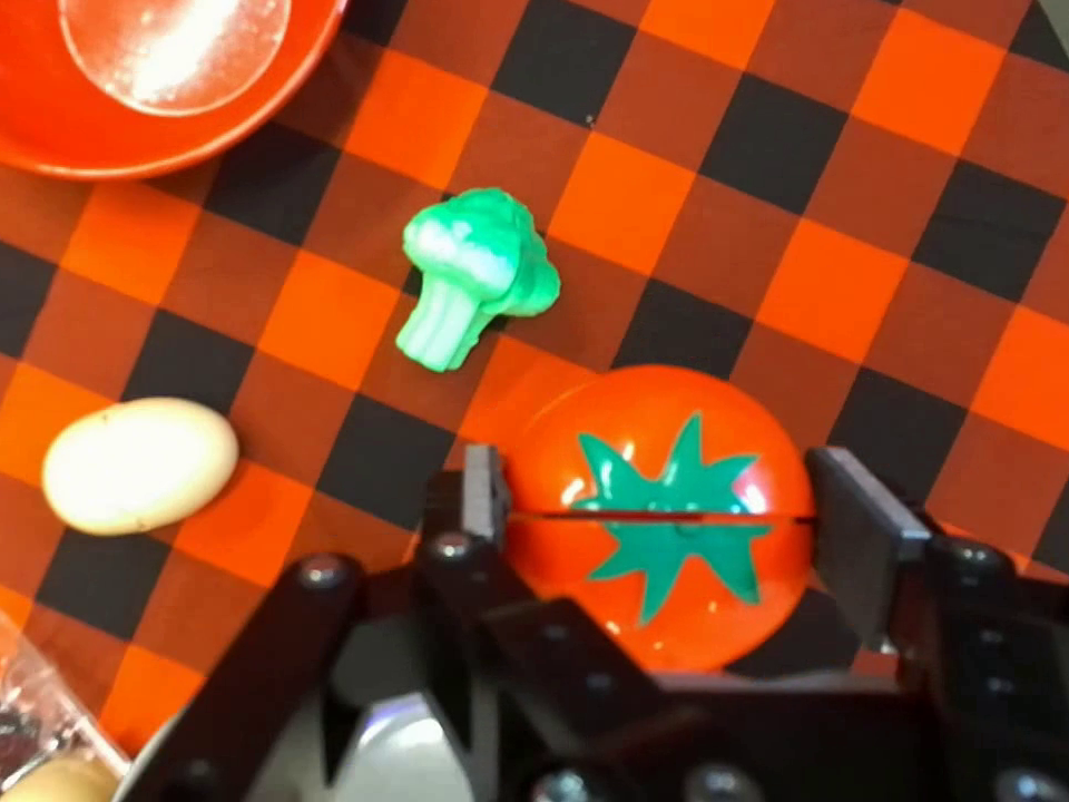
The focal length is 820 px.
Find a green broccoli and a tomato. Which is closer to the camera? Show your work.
Green broccoli: at (476, 246), depth ~ 24.9 cm
Tomato: at (654, 447), depth ~ 15.0 cm
Depths: 15.0 < 24.9
Closer: tomato
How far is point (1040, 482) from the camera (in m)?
0.291
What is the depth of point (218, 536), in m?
0.307
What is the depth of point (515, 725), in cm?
10.2
